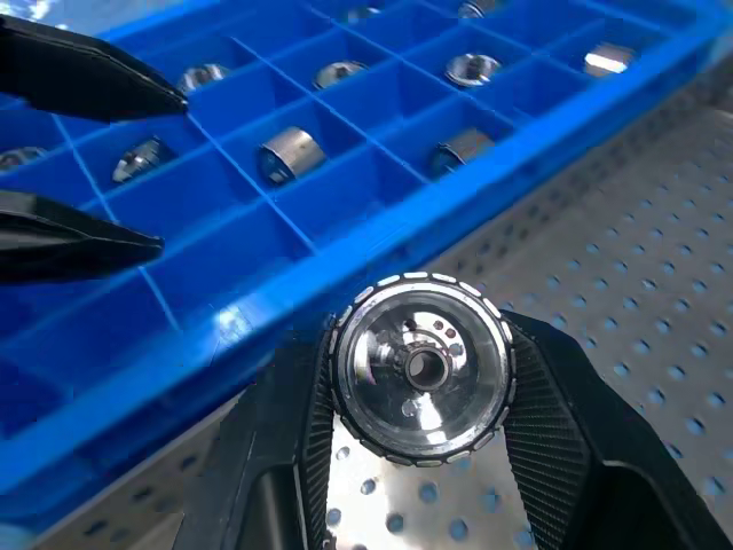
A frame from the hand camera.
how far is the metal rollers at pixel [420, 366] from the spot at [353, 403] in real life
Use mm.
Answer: My estimate is 15 millimeters.
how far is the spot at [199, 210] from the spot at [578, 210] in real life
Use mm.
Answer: My estimate is 207 millimeters.
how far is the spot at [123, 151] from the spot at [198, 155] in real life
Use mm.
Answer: My estimate is 55 millimeters.
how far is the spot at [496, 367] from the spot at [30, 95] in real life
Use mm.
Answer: My estimate is 171 millimeters.
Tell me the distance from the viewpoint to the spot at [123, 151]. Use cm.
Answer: Around 25 centimeters.
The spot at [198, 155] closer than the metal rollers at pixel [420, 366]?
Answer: nope
